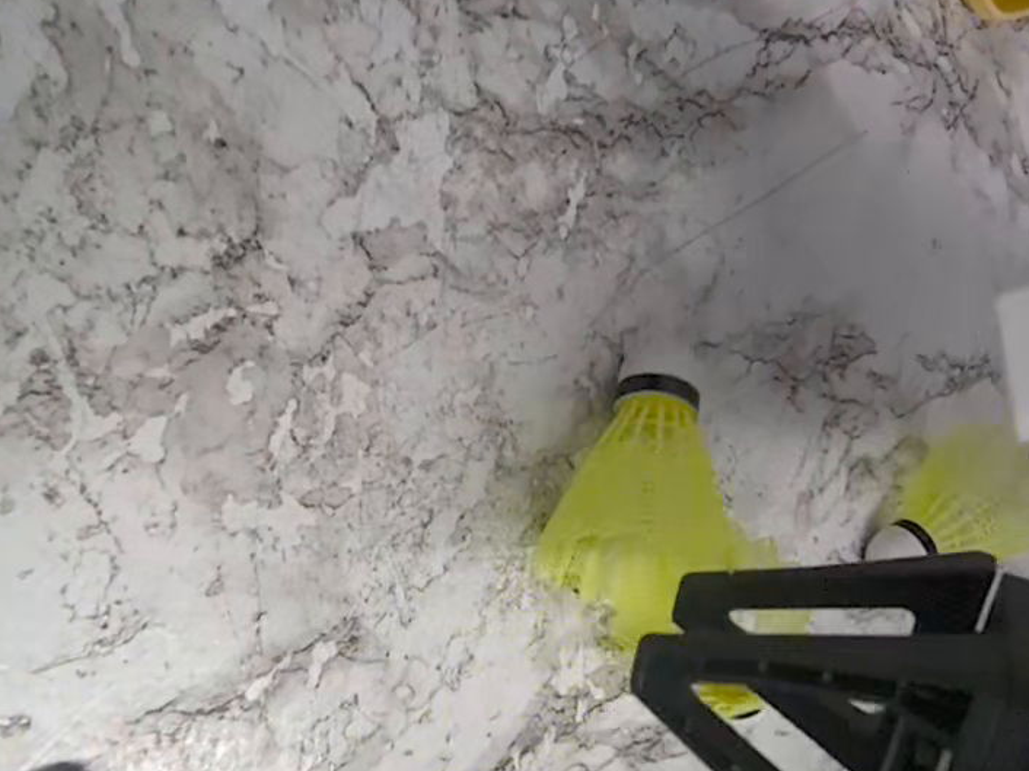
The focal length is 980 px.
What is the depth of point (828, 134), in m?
0.38
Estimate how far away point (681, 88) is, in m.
0.32
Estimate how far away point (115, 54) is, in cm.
20.3
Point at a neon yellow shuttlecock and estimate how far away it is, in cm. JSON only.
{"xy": [662, 491], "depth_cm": 27.9}
